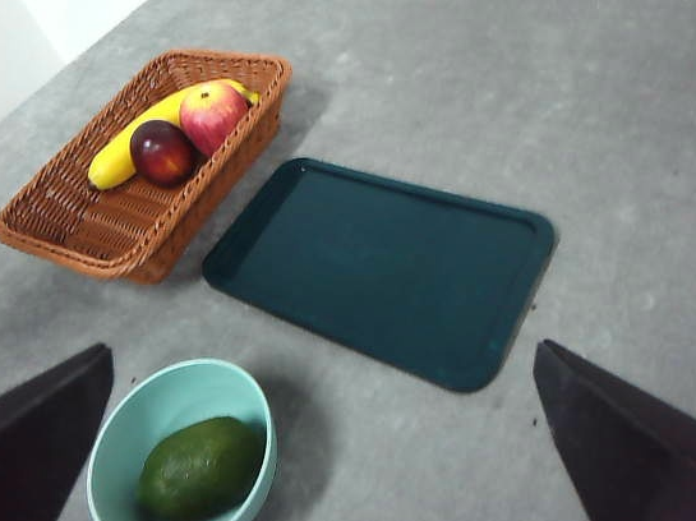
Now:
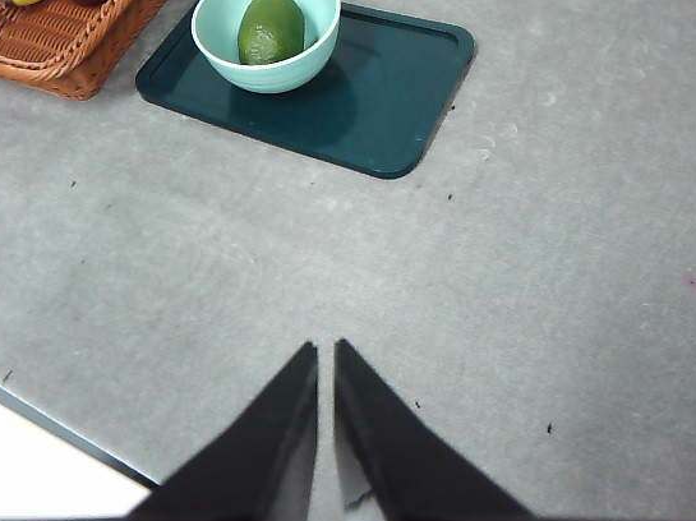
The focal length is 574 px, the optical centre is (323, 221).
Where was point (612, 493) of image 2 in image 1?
out of view
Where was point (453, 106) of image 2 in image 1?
[535, 305]
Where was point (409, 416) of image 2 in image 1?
on the gripper
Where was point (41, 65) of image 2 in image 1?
[110, 264]
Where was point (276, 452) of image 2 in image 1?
on the gripper
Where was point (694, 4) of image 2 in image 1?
out of view
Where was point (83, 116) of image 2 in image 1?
[150, 303]
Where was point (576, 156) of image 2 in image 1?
[686, 377]
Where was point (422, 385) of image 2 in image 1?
out of view
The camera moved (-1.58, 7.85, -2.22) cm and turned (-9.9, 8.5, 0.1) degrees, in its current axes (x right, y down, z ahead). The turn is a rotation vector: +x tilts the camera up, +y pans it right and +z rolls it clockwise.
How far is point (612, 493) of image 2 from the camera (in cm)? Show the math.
Same point in image 1: out of view, so can't triangulate
Depth ≈ 31.0 cm
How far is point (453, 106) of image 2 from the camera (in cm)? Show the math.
Same point in image 1: (535, 305)
Lens distortion: small
Corrected for the turn = (535, 305) rotated by (9.9, -8.5, -0.1) degrees = (441, 203)
Shift in y = 203 − 106 = 97 px
Pixels from centre = 203 − 221 = -18 px
Depth = (focal length × move down − pixels from centre × move ahead) ÷ shift = (574 × 7.85 − (-18) × (-2.22)) ÷ 97 = (4505.9 − 39.96) ÷ 97 = 4465.94 ÷ 97 = 46.0 cm
